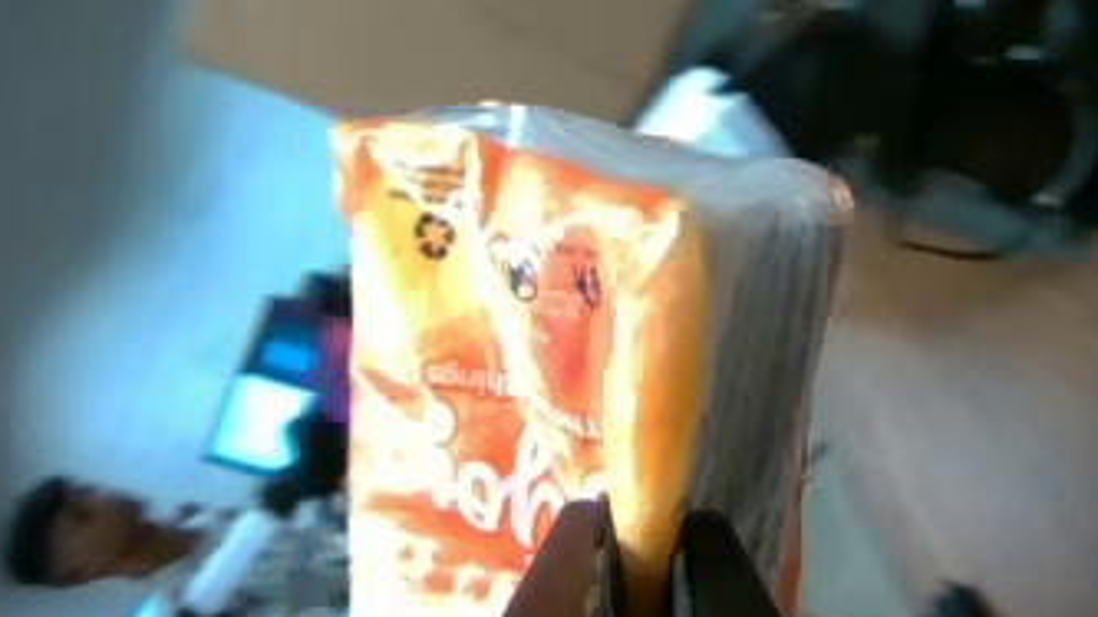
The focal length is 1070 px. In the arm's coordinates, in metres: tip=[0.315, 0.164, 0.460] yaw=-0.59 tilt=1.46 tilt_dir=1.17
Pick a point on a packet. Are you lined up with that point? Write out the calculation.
Packet: pixel (525, 348)
Where the gripper would land if lowered straight down: right of the picture
Gap right in the picture ≈ 0.001 m
Gap up in the picture ≈ 0.016 m
Picture right, in the arm's axes = (cos(yaw), sin(yaw)) = (cos(-0.59), sin(-0.59)) = (0.831, -0.556)
Picture up, in the arm's axes = (-sin(yaw), cos(yaw)) = (0.556, 0.831)
Move = gap right × picture right + gap up × picture up = 0.001 × (0.831, -0.556) + 0.016 × (0.556, 0.831) = (0.010, 0.013) m
Target = tip + move = (0.315, 0.164) + (0.010, 0.013) = (0.325, 0.177) m
Length of the move = √(0.010² + 0.013²) = 0.016 m
Lined up (within 0.02 m)? 0.016 < 0.02, so yes
